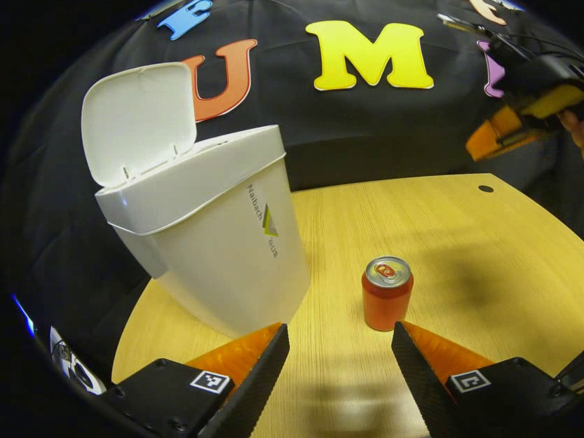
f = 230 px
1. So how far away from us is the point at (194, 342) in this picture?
12 in
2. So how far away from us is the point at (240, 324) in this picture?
9 in
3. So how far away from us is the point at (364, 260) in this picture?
15 in
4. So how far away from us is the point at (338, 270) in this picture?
15 in
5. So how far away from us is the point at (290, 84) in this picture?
19 in
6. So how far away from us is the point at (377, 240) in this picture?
17 in
